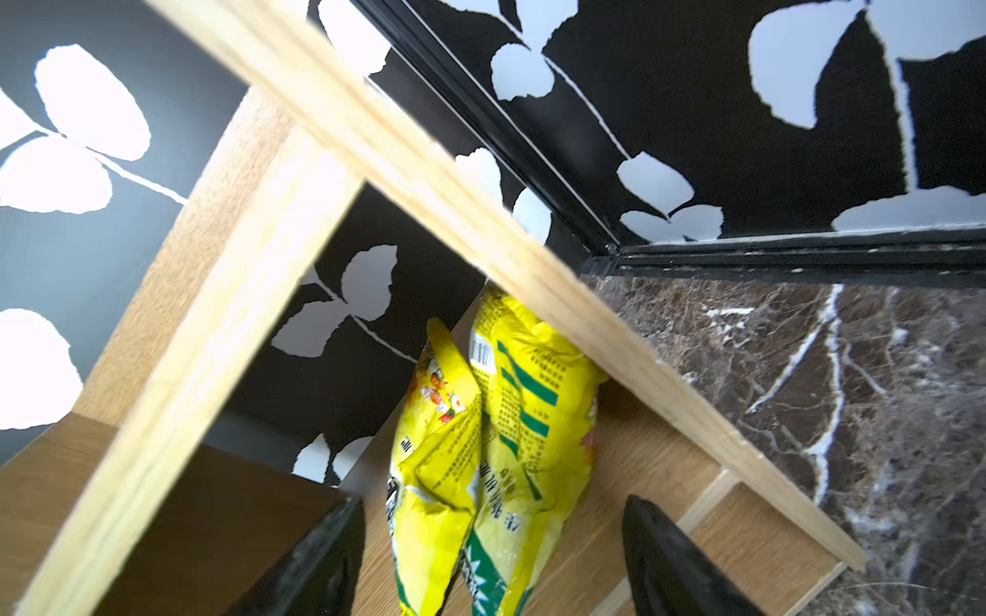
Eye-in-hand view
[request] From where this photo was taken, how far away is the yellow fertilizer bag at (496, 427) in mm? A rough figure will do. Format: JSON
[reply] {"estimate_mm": 146}
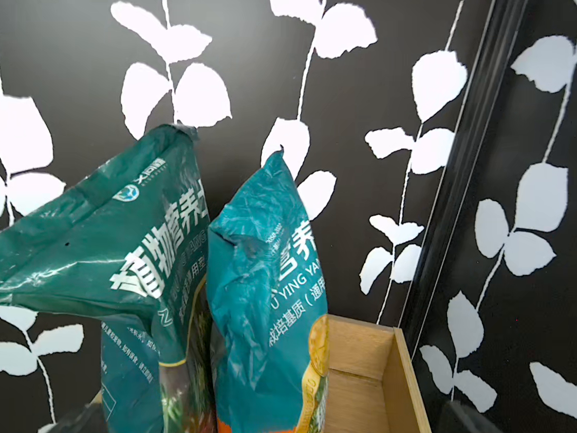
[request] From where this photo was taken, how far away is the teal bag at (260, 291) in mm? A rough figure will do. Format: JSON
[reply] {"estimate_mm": 246}
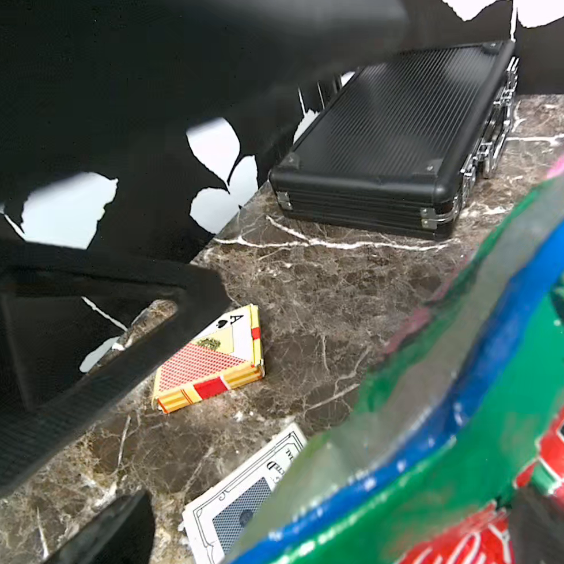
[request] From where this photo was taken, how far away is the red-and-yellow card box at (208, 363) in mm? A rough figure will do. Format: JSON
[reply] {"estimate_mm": 335}
